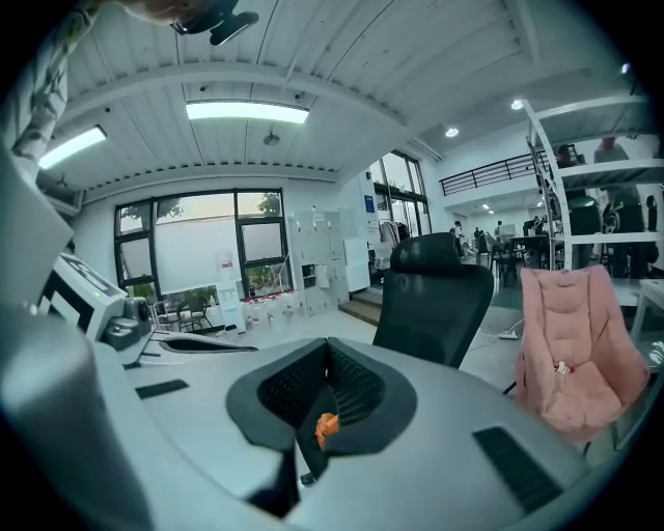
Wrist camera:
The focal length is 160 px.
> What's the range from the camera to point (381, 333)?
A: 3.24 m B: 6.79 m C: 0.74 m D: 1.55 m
C
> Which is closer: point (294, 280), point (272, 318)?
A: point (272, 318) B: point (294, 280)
A
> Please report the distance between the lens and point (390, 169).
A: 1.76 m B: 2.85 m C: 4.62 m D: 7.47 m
C
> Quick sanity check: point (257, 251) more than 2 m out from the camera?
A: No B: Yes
B
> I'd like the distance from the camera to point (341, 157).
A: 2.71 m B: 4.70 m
A
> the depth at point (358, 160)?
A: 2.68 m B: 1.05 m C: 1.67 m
A
